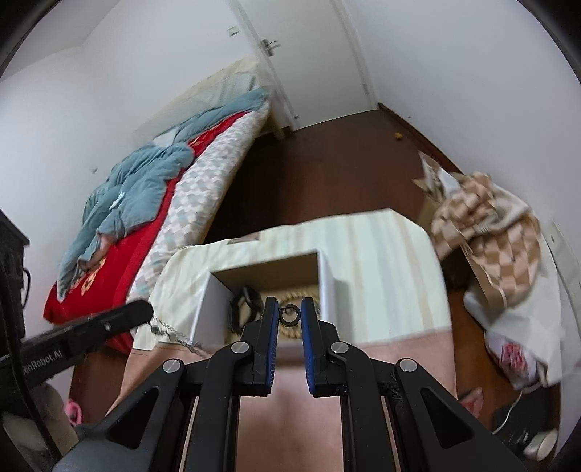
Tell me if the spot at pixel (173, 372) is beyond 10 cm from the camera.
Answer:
No.
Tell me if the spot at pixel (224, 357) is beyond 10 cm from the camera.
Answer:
No.
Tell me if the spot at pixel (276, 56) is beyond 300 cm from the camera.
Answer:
No.
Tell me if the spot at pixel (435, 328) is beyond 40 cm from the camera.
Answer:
No.
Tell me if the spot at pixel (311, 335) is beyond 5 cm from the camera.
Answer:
Yes.
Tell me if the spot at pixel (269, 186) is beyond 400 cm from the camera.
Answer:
No.
